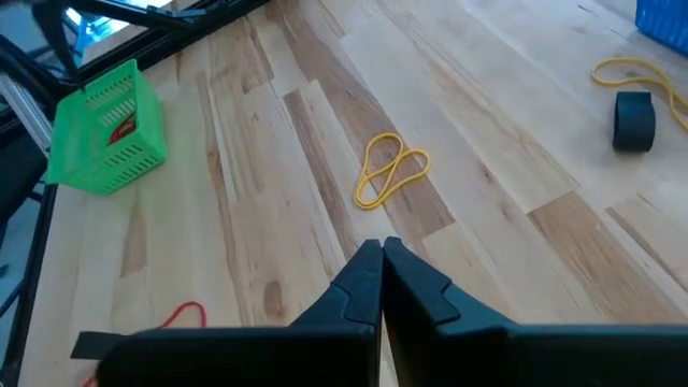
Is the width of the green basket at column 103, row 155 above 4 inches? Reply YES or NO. YES
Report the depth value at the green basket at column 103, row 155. It's roughly 14.0 inches from the lens.
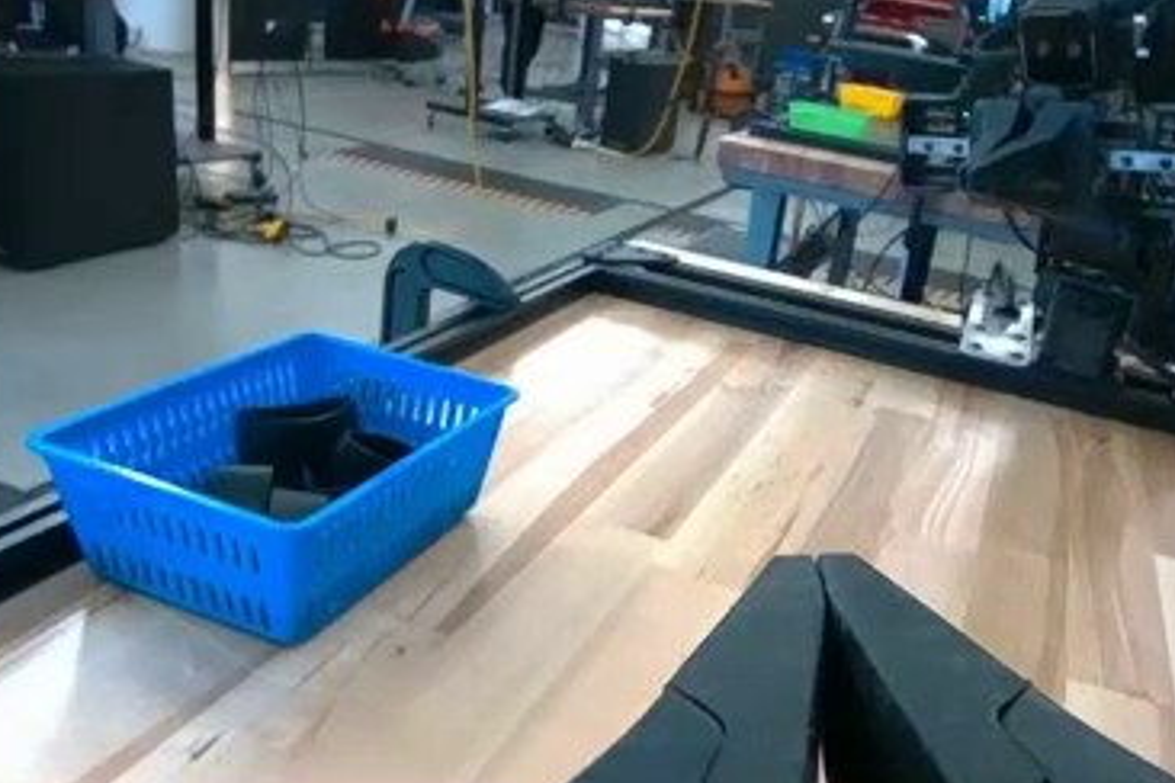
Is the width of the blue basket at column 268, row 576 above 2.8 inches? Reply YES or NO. YES
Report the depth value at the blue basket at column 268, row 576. It's roughly 13.2 inches from the lens.
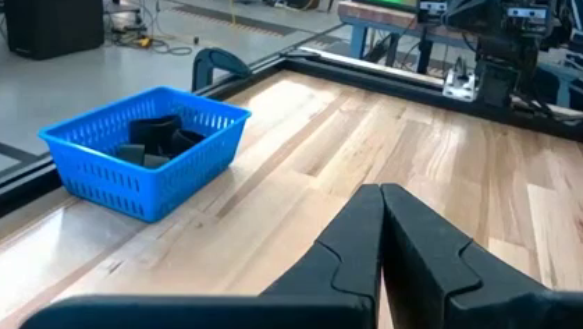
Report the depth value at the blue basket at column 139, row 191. It's roughly 13.3 inches from the lens.
